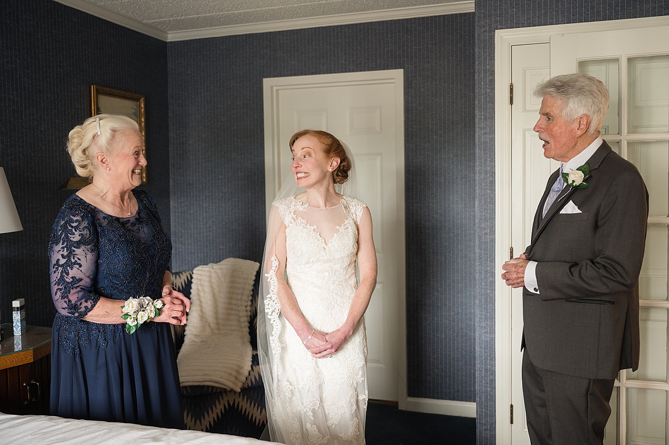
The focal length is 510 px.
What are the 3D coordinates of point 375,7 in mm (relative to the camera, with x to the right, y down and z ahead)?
(276, -1456, 3469)

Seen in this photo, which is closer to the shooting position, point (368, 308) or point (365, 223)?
point (365, 223)

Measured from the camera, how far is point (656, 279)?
2.29 meters

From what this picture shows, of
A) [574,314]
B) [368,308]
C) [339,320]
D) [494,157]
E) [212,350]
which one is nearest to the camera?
[574,314]

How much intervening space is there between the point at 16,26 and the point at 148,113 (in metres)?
1.16

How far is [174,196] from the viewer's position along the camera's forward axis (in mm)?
4133

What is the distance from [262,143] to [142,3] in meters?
1.22

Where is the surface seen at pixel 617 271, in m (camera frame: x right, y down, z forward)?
(0.91, 0.16, 1.65)

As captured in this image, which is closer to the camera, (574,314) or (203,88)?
(574,314)

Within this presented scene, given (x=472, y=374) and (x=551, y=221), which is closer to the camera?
(x=551, y=221)

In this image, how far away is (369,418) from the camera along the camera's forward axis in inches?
138

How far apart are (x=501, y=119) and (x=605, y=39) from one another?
547 mm

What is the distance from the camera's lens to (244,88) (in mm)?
3912

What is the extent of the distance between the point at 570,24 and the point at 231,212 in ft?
8.66

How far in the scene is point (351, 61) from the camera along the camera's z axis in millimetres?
3658

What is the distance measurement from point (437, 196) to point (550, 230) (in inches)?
67.5

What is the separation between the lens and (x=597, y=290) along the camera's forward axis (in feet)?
5.55

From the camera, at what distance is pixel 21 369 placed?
2299mm

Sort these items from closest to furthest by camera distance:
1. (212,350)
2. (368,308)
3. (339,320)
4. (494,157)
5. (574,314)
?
1. (574,314)
2. (339,320)
3. (494,157)
4. (212,350)
5. (368,308)

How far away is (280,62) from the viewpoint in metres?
3.81

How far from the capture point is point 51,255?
1771 millimetres

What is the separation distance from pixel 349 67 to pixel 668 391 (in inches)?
106

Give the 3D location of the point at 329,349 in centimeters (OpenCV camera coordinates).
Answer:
(-2, 51, 207)
